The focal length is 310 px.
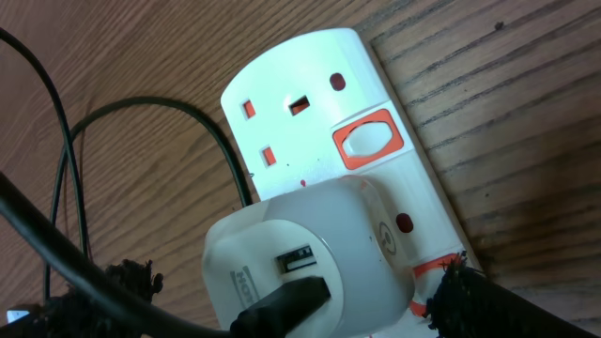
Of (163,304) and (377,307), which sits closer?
(377,307)

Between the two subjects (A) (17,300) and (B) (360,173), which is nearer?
(B) (360,173)

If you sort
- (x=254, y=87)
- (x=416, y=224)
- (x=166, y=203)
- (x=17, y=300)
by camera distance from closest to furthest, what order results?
1. (x=416, y=224)
2. (x=254, y=87)
3. (x=166, y=203)
4. (x=17, y=300)

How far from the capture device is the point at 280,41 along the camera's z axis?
0.147 meters

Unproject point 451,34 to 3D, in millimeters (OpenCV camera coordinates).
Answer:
(57, -49, 112)

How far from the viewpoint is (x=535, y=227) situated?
0.104 metres

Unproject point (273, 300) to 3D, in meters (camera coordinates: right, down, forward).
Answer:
(-0.006, 0.031, 0.071)

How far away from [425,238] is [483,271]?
32mm

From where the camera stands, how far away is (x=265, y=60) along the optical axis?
0.401 feet

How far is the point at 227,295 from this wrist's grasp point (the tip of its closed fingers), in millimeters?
24

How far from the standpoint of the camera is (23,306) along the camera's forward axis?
33.7 cm

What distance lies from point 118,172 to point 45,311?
18.6 cm

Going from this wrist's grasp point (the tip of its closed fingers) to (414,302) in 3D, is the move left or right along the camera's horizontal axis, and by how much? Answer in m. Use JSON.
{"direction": "right", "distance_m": 0.040}

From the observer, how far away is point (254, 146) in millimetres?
130

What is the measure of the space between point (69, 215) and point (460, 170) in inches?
12.27

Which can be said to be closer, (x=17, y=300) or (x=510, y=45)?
(x=510, y=45)

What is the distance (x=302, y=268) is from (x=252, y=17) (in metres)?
0.128

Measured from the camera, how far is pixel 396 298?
79 mm

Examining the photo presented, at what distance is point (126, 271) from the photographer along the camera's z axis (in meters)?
0.082

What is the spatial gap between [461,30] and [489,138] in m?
0.041

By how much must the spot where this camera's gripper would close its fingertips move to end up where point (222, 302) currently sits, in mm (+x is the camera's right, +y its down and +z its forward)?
(-25, 10, 6)

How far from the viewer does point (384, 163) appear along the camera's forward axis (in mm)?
106

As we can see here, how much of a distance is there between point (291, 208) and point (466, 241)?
2.68 inches

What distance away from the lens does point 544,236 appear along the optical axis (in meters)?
0.104

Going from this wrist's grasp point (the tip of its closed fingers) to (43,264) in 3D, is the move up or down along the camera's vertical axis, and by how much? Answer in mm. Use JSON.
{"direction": "down", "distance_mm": 63}

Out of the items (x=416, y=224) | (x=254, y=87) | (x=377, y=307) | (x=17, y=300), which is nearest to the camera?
(x=377, y=307)

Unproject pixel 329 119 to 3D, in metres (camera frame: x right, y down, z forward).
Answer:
(0.012, -0.018, 0.112)
